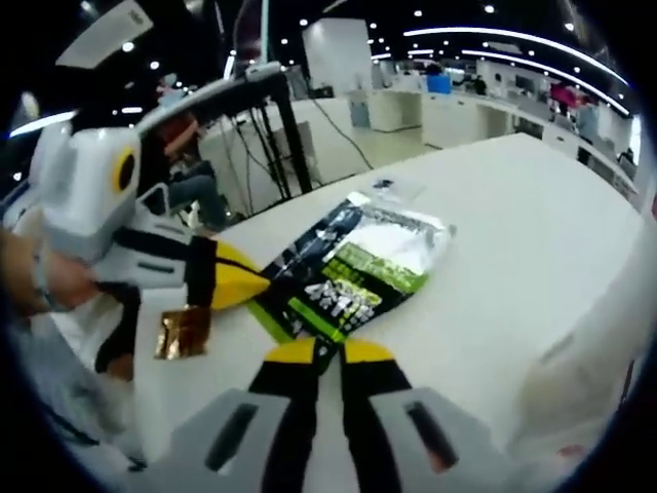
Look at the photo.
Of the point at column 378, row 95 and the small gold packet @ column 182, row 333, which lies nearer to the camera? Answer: the small gold packet @ column 182, row 333
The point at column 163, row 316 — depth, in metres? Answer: approximately 0.155m
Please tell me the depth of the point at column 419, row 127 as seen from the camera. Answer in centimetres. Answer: approximately 287.8cm
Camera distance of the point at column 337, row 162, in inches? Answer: approximately 74.1in
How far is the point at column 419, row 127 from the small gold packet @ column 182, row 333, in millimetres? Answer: approximately 3713mm
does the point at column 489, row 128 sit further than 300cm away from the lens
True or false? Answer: false
